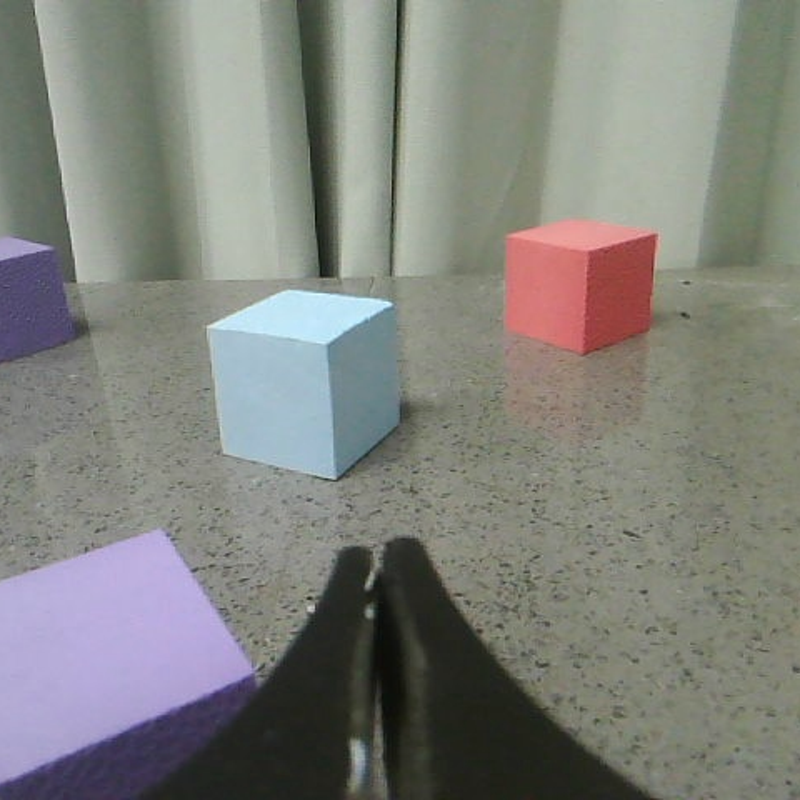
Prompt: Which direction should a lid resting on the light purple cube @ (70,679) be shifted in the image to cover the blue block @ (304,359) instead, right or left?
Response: right

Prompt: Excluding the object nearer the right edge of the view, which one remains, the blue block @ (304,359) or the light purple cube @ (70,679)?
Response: the light purple cube

